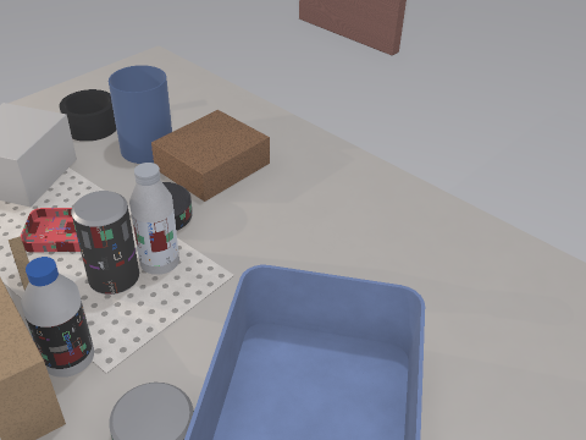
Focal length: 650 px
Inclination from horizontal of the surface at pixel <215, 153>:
0 degrees
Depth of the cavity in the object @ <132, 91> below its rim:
0.121 meters
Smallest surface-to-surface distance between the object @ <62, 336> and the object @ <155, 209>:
0.125 meters
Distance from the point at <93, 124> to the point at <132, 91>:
0.090 meters
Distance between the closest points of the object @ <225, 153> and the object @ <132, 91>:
0.012 meters
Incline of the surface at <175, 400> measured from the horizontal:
0 degrees
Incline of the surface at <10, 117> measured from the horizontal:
0 degrees
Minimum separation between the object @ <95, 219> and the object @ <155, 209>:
0.005 meters
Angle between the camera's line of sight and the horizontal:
40 degrees
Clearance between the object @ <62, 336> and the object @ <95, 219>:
0.067 meters
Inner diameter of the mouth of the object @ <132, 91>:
0.084 meters
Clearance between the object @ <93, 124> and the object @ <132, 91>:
0.036 meters
